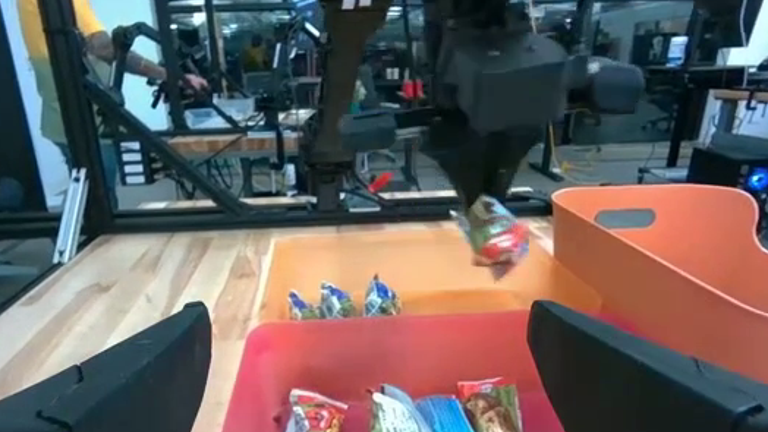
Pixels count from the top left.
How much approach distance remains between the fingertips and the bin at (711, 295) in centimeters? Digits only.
12.3
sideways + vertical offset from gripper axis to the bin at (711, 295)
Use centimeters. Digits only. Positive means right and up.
[17.9, -5.1]
